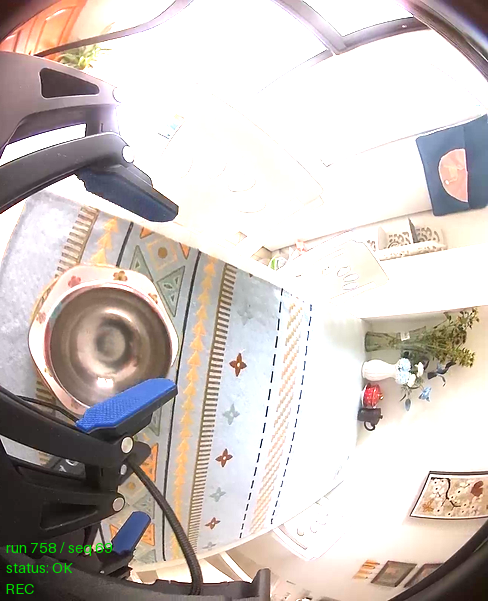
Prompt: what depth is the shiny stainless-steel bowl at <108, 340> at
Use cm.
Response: Depth: 20.1 cm.

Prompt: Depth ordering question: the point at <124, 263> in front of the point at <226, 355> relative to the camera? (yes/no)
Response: Yes

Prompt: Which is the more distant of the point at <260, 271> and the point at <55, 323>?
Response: Looks like the point at <260, 271>.

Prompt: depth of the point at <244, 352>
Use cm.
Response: The depth is 44.2 cm.

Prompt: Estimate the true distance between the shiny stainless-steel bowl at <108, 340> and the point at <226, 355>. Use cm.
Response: Somewhere around 24.6 cm.

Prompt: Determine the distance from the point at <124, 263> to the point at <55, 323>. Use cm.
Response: Straight line: 17.5 cm.

